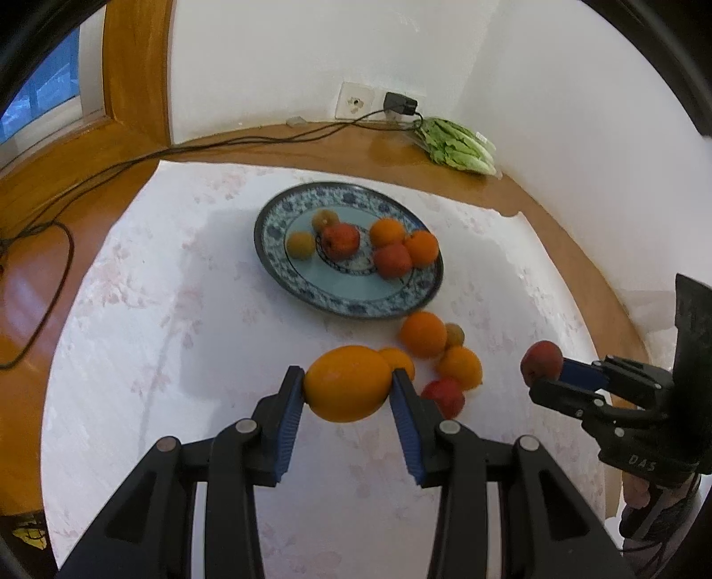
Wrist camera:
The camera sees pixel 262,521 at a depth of 4.6 in.
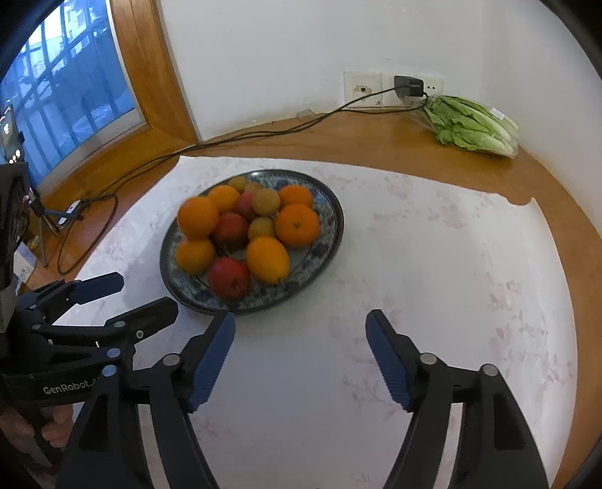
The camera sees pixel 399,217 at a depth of 8.3 in.
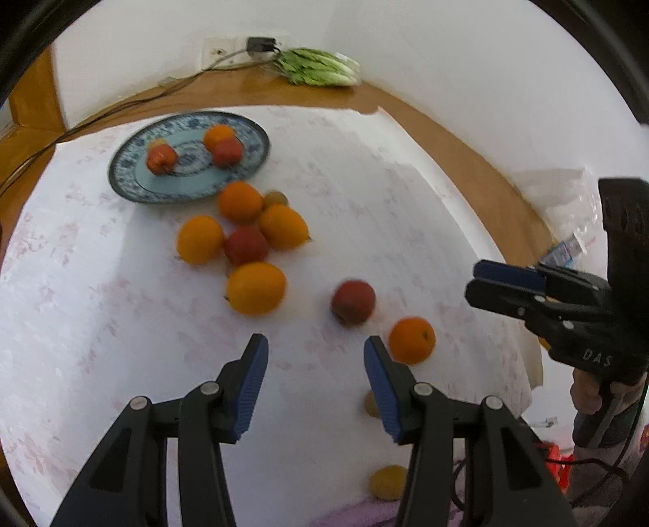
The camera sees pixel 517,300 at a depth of 4.2 in.
